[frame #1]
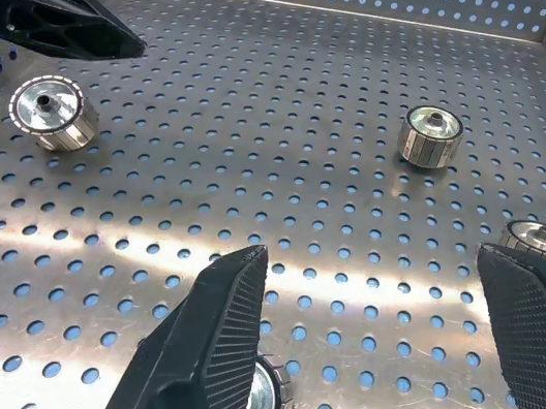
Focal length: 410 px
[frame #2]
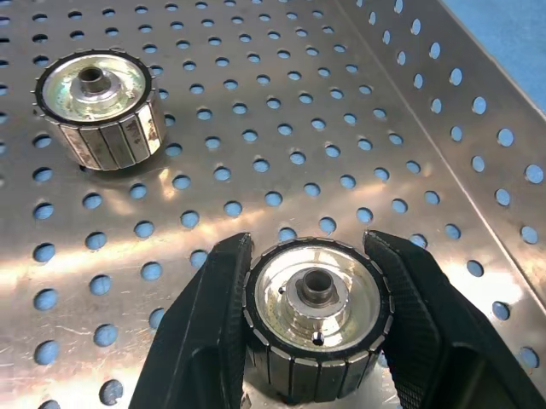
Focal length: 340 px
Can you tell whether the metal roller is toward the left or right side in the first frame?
right
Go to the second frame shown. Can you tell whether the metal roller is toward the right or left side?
left
